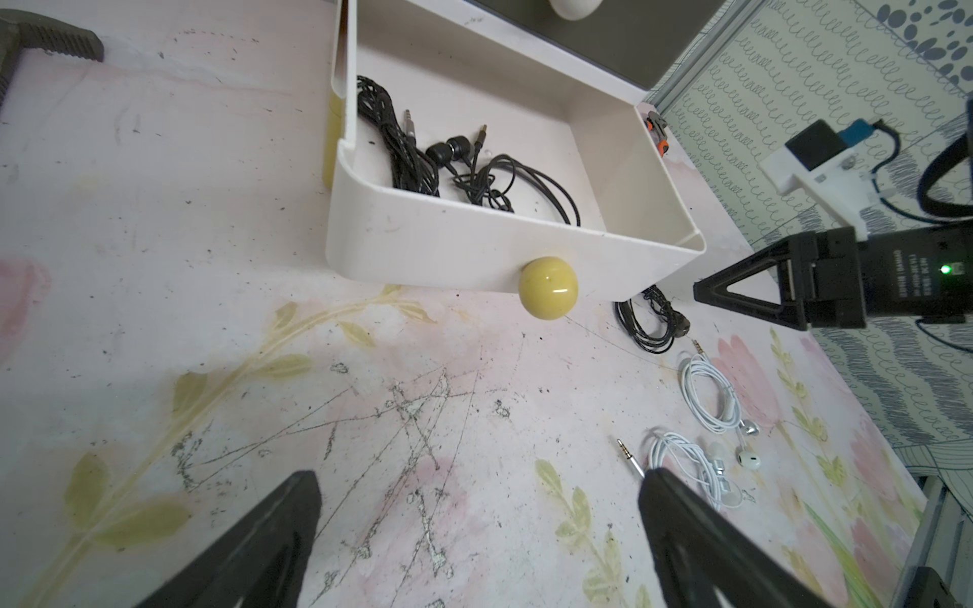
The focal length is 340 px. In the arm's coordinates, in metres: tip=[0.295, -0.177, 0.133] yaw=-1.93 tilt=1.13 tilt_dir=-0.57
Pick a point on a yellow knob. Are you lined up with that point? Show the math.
Yellow knob: pixel (547, 287)
Spot straight below the gripper: (393, 520)
Error right in the picture ≈ 0.036 m
Error up in the picture ≈ 0.080 m
Picture right, in the arm's axes = (cos(yaw), sin(yaw)) = (cos(-1.93), sin(-1.93)) = (-0.352, -0.936)
Picture up, in the arm's axes = (-sin(yaw), cos(yaw)) = (0.936, -0.352)
Move = error right × picture right + error up × picture up = 0.036 × (-0.352, -0.936) + 0.080 × (0.936, -0.352) = (0.062, -0.062) m
Goal = tip + move = (0.295, -0.177) + (0.062, -0.062) = (0.357, -0.239) m
Distance to move = √(0.062² + (-0.062)²) = 0.088 m
Lined up (within 0.02 m)? 0.088 ≥ 0.02, so no
